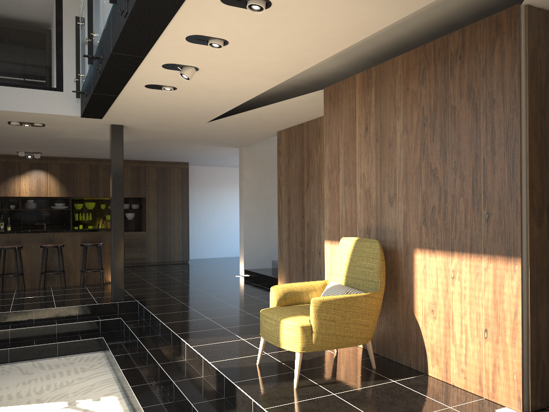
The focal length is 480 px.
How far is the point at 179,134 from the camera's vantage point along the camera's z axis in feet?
27.2

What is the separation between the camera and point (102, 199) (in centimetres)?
1219

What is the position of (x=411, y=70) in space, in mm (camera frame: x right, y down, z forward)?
(1156, -1198, 4012)

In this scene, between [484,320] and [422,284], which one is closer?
[484,320]

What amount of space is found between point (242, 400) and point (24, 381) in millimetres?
3159

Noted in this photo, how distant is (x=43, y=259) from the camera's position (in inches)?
326

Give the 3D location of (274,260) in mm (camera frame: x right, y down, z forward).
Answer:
(6, 1014, 9956)

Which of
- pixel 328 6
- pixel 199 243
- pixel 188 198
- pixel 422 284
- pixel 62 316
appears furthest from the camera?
pixel 199 243

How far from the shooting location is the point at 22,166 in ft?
36.2

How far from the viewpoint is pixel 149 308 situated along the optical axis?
21.8ft

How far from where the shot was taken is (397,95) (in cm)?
417

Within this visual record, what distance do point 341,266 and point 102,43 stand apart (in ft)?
10.1

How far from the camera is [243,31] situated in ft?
11.7

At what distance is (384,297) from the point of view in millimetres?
4346

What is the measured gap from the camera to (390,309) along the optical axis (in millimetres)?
4269

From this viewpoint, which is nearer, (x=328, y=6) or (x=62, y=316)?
(x=328, y=6)

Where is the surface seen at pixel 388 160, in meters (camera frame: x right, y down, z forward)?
(1.03, -0.47, 4.27)

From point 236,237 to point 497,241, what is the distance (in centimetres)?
1142

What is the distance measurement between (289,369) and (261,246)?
5.99 meters

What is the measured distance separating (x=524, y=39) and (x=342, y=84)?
201cm

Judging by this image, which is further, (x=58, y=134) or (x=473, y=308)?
(x=58, y=134)

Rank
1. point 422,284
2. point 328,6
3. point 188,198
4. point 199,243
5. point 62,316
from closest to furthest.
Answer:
1. point 328,6
2. point 422,284
3. point 62,316
4. point 188,198
5. point 199,243

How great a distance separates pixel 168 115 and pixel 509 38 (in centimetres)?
461
